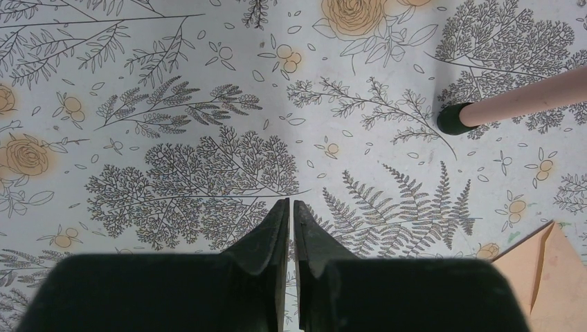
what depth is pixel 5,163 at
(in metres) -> 0.204 metres
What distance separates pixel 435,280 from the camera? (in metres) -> 0.032 metres
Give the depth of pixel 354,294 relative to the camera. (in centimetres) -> 3.2 centimetres
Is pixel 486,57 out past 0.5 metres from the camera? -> nope
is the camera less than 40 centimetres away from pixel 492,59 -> yep
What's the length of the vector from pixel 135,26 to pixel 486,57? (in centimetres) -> 22.6 centimetres
